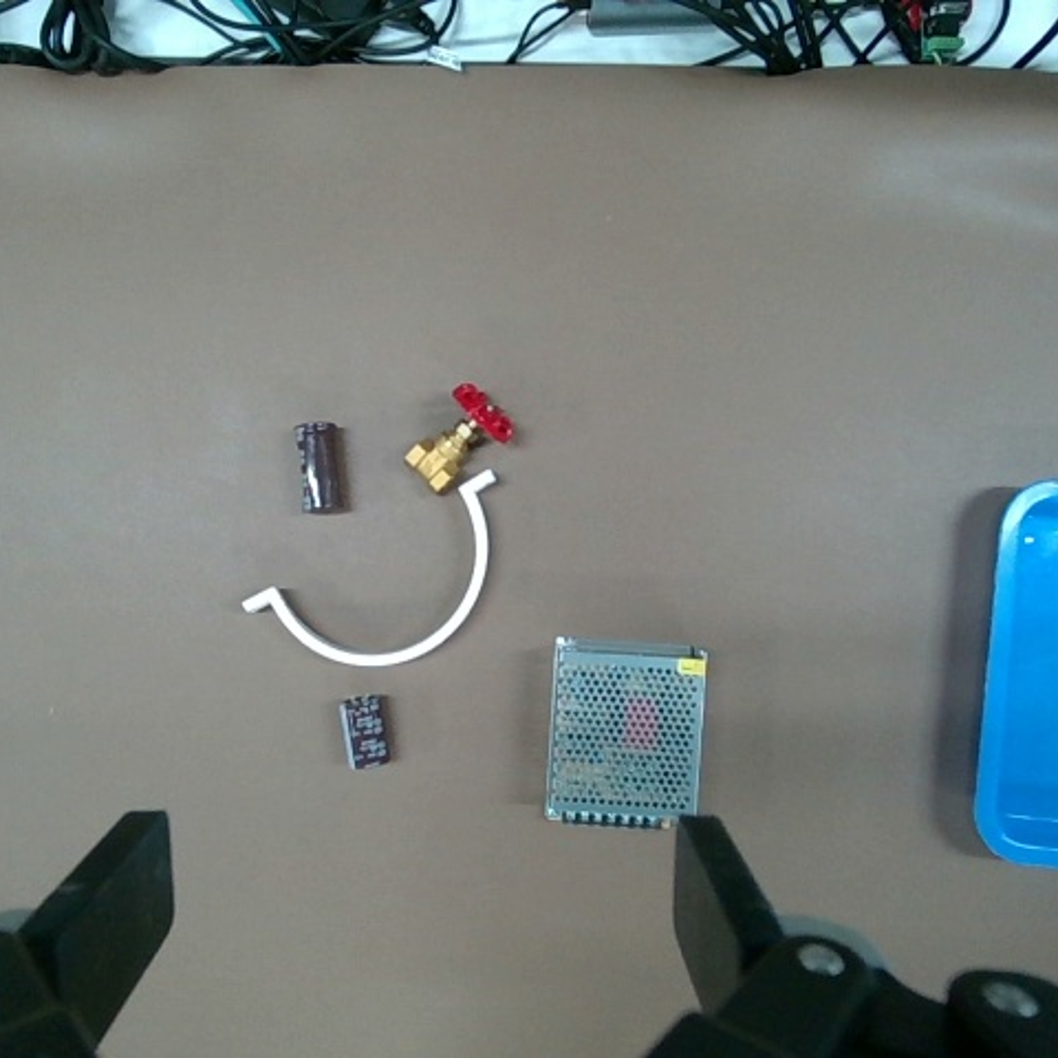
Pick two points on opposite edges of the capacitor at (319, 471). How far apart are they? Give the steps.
True size ~ 6.4 cm
Opposite edges: (316, 421), (322, 512)
Apparent size = sqrt((322 - 316)**2 + (512 - 421)**2) = 91 px
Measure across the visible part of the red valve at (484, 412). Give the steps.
True size ~ 5.0 cm
Opposite edges: (456, 387), (509, 436)
Apparent size = sqrt((509 - 456)**2 + (436 - 387)**2) = 72 px
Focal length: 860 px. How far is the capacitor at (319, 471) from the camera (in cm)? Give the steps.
Depth = focal length * true size / apparent size = 860 * 6.4 / 91 = 60.5 cm
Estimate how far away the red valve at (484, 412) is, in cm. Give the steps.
Depth = focal length * true size / apparent size = 860 * 5.0 / 72 = 59.7 cm
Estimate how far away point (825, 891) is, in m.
0.608
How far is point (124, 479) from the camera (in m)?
0.623
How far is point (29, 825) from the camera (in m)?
0.620
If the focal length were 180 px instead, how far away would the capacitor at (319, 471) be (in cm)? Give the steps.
Depth = focal length * true size / apparent size = 180 * 6.4 / 91 = 12.7 cm
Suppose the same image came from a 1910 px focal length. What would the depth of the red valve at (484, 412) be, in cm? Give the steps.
Depth = focal length * true size / apparent size = 1910 * 5.0 / 72 = 132.6 cm
